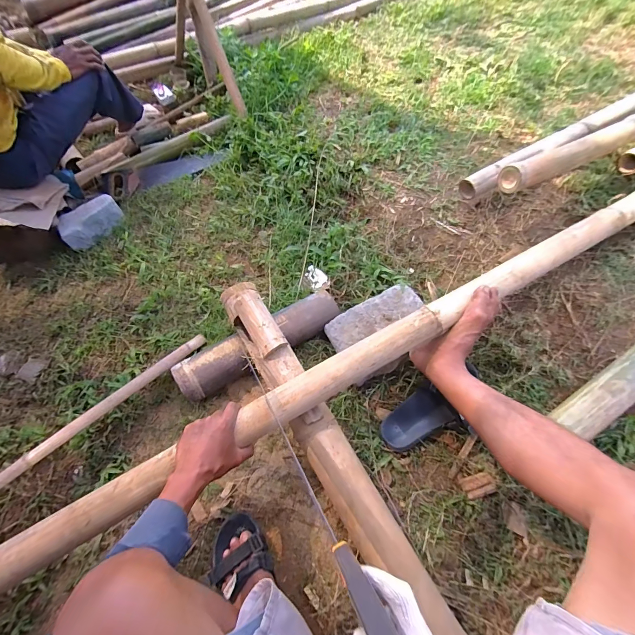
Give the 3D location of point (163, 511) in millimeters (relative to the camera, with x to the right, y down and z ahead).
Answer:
(-217, 271, 467)

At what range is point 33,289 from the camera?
40.15 inches

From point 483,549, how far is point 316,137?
1.281 metres

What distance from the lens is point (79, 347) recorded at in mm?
922

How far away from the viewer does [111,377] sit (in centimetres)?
86.9

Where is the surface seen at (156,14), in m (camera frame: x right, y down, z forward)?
(-0.907, -1.707, 1.784)

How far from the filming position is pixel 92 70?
101.4 cm

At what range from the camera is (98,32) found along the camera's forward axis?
174.2 cm

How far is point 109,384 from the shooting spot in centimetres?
86.0

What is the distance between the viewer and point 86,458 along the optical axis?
0.777 meters

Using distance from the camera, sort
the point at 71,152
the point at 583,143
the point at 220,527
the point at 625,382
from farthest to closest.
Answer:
the point at 71,152
the point at 583,143
the point at 220,527
the point at 625,382

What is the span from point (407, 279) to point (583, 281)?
0.425 meters

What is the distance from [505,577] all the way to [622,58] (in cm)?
190.9

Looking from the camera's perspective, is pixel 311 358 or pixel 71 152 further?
pixel 71 152

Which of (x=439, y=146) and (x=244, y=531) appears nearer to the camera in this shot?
(x=244, y=531)

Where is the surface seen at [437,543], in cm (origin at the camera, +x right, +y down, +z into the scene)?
(24.0, 45.3, 68.9)

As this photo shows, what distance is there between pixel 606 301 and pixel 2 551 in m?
1.280

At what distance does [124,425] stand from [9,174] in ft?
2.913

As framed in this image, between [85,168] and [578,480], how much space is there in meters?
1.715

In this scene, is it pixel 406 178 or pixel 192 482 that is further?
pixel 406 178

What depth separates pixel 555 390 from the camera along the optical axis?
755 millimetres

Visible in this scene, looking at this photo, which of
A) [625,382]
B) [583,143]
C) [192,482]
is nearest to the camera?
[192,482]

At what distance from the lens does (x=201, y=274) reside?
1036 mm
